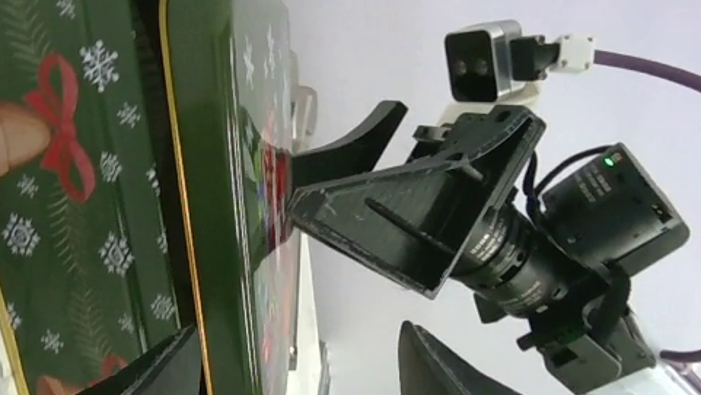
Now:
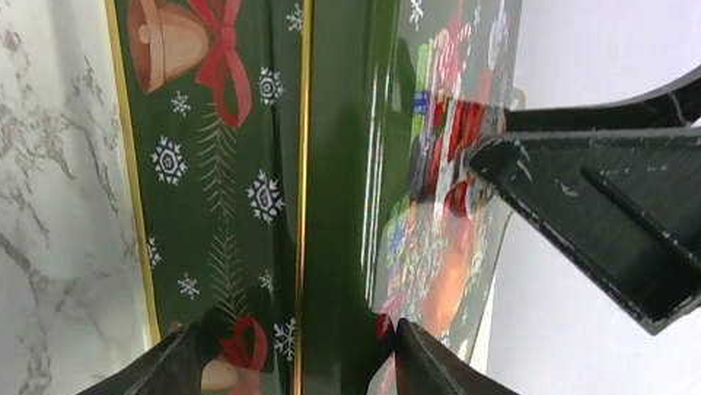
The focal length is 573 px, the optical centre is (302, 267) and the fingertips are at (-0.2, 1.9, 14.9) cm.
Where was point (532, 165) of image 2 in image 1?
[335, 204]
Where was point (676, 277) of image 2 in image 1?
[432, 258]
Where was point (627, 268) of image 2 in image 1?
[403, 260]
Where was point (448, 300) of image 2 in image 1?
[287, 316]
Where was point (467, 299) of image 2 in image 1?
[293, 308]
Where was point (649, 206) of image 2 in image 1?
[407, 216]
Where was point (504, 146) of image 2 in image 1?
[315, 195]
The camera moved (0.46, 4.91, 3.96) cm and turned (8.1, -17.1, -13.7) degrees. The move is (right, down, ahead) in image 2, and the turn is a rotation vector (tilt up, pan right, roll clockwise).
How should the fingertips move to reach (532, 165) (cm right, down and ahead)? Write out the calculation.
Same point in image 1: (335, 204)
Lens distortion: small
Corrected for the turn = (335, 204) rotated by (-8.1, 17.1, 13.7) degrees = (518, 315)
Parallax in y = 315 - 165 = 150 px
Pixels from centre = 315 - 267 = 48 px
Depth = (focal length * move down - pixels from centre * move ahead) / parallax = (573 * 4.91 - 48 * 3.96) / 150 = (2813.43 - 190.08) / 150 = 2623.35 / 150 = 17.5 cm
Right of the camera = (x - centre x) * depth / focal length = (532 - 302) * 17.5 / 573 = 7.0 cm
Down from the camera = (y - centre y) * depth / focal length = (165 - 267) * 17.5 / 573 = -3.1 cm
Offset = (right, down, depth) - fingertips = (7.0, -3.1, 17.5) - (-0.2, 1.9, 14.9) = (7.2, -5.0, 2.6) cm
Between the fingers? no
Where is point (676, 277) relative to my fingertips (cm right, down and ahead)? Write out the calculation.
Same point in image 1: (432, 258)
Lens distortion: small
Corrected for the turn = (432, 258) rotated by (-8.1, 17.1, 13.7) degrees = (620, 401)
Parallax in y = 401 - 277 = 124 px
Pixels from centre = 401 - 267 = 134 px
Depth = (focal length * move down - pixels from centre * move ahead) / parallax = (573 * 4.91 - 134 * 3.96) / 124 = (2813.43 - 530.64) / 124 = 2282.79 / 124 = 18.4 cm
Right of the camera ≈ 12.2 cm
Down from the camera ≈ 0.3 cm
Offset = (right, down, depth) - fingertips = (12.2, 0.3, 18.4) - (-0.2, 1.9, 14.9) = (12.4, -1.6, 3.5) cm
Between the fingers? no
